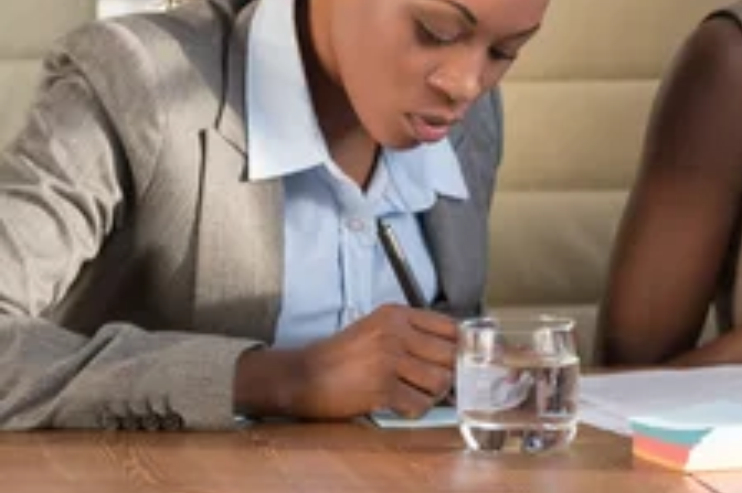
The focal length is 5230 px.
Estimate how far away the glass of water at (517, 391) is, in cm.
302.6
